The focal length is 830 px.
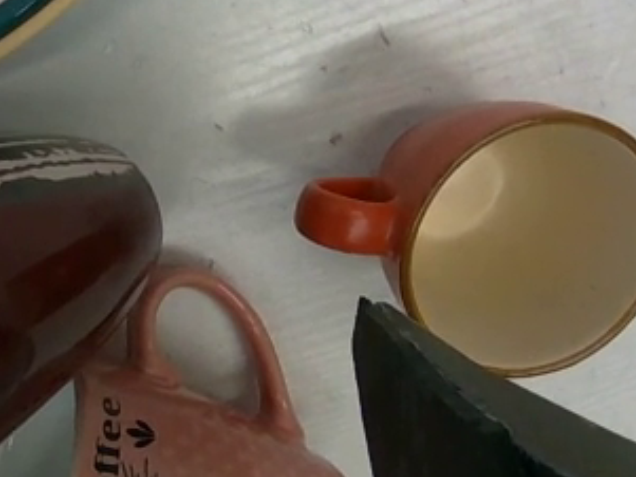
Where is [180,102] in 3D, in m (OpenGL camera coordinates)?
(-0.036, 0.036, -0.214)

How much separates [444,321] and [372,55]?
0.073 metres

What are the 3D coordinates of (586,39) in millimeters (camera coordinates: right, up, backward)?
(73, 55, -237)

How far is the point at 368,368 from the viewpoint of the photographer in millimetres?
139

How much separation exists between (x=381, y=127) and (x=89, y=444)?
11.4 centimetres

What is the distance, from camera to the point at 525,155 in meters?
0.230

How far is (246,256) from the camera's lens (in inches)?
9.27

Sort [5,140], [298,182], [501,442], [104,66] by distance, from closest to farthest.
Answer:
[501,442] → [5,140] → [104,66] → [298,182]

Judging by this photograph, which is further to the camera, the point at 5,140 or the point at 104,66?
the point at 104,66

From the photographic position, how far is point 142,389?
20.2cm

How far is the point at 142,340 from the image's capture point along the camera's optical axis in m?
0.216

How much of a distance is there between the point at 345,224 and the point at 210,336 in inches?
2.95

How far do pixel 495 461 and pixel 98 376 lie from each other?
0.134m

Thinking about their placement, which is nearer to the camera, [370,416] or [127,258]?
[370,416]

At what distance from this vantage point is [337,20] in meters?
0.217

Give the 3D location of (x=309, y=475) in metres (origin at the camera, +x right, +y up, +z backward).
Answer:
(-0.003, -0.063, -0.223)

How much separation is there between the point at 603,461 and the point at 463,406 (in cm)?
1.9

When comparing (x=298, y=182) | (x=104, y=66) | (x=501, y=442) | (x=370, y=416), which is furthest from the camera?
(x=298, y=182)

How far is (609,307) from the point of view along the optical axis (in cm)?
20.9

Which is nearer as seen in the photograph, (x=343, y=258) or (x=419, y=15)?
(x=419, y=15)

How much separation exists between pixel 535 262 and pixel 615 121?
0.172ft

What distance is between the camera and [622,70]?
24.3cm

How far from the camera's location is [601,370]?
0.926 ft
